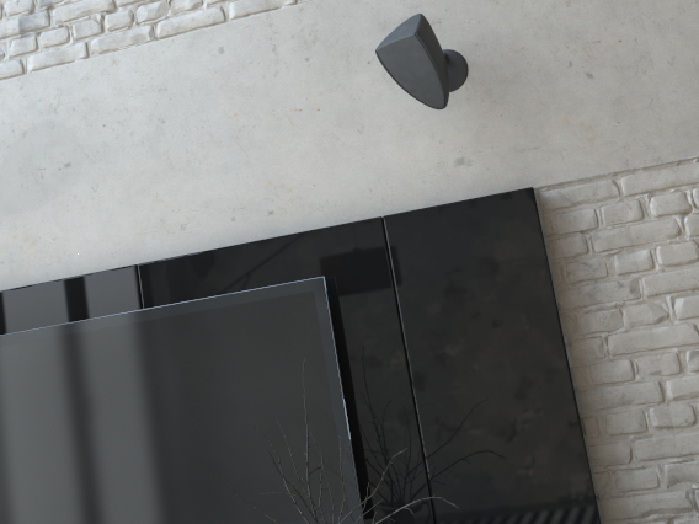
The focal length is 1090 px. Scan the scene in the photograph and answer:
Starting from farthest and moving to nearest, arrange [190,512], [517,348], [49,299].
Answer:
[49,299], [190,512], [517,348]

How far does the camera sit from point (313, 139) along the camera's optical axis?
3.63 metres

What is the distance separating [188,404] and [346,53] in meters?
1.26

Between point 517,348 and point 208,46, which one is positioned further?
point 208,46

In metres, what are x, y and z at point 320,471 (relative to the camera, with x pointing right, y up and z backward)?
(-0.09, -0.64, -3.44)

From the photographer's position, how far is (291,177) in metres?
3.65

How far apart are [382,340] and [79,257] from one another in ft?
3.83

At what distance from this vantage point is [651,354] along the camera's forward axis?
3.34 meters

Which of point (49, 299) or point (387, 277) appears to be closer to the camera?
point (387, 277)

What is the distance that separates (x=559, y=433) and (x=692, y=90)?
1.10m

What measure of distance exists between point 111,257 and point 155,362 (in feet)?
1.50

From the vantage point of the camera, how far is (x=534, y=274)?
10.9 feet

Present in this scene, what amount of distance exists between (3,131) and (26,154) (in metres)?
0.14

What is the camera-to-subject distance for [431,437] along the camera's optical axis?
11.2 feet

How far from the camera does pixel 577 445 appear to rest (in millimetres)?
3294

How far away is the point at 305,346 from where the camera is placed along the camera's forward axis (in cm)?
346

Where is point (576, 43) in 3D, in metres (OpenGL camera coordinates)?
(0.72, 0.69, -3.40)

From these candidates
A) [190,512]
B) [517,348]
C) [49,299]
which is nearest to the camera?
[517,348]

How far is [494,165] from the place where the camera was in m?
3.46

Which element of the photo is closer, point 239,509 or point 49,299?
point 239,509

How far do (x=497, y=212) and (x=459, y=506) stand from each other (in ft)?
2.91

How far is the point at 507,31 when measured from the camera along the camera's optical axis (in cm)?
346

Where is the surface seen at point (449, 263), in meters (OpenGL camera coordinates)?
(0.31, 0.00, -3.41)
